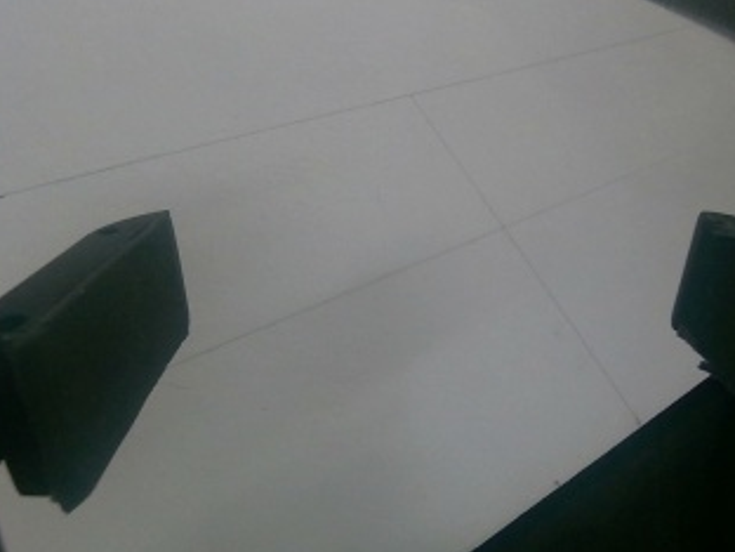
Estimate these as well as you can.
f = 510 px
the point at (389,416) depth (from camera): 7.7 inches
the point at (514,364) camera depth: 8.5 inches
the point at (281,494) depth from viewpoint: 6.9 inches
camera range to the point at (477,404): 8.0 inches
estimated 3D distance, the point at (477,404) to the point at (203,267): 4.8 inches
